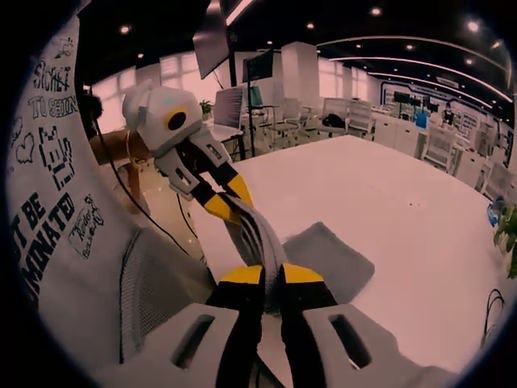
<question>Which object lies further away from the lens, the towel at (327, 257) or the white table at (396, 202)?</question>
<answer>the white table</answer>
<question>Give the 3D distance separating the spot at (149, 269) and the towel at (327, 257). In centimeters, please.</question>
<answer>around 33.5 cm</answer>
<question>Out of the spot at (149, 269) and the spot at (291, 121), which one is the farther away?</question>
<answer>the spot at (291, 121)</answer>
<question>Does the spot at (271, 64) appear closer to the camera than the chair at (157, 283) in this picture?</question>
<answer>no</answer>
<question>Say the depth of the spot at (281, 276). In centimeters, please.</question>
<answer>around 10.1 cm</answer>
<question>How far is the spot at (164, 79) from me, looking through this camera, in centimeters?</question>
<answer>around 321.8 cm</answer>
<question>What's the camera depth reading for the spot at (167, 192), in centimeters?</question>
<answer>around 234.1 cm</answer>
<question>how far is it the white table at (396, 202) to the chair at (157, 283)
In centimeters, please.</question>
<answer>around 65.8 cm</answer>
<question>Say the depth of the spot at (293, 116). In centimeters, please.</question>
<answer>around 343.4 cm</answer>
